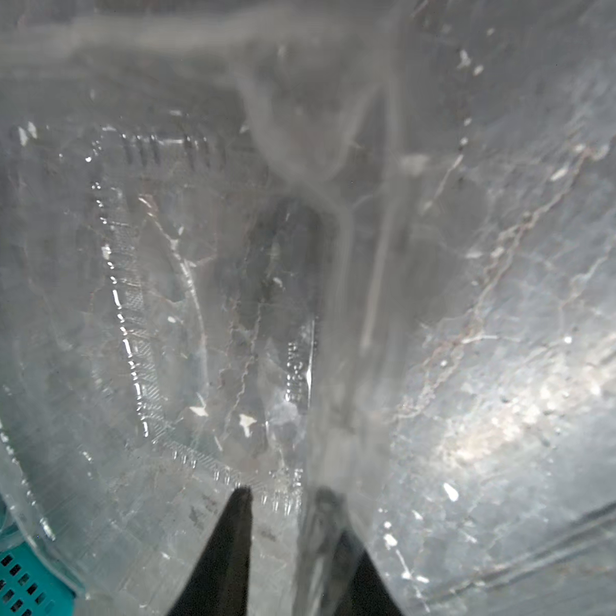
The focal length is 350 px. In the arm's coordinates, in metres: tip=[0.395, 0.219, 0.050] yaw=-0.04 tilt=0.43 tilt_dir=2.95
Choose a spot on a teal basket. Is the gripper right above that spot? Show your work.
Teal basket: pixel (4, 584)
Spot straight below the gripper: (335, 413)
Offset right in the image ~ -0.256 m
Offset up in the image ~ -0.223 m
Image right, in the arm's axes = (cos(yaw), sin(yaw)) = (cos(-0.04), sin(-0.04)) = (0.999, -0.040)
Image up, in the arm's axes = (-sin(yaw), cos(yaw)) = (0.040, 0.999)
Move = offset right * image right + offset up * image up = -0.256 * (0.999, -0.040) + (-0.223) * (0.040, 0.999) = (-0.265, -0.213) m
Goal = tip + move = (0.395, 0.219) + (-0.265, -0.213) = (0.130, 0.006) m
Length of the move = sqrt((-0.265)**2 + (-0.213)**2) = 0.340 m
Lined up (within 0.02 m)? 0.340 >= 0.02, so no
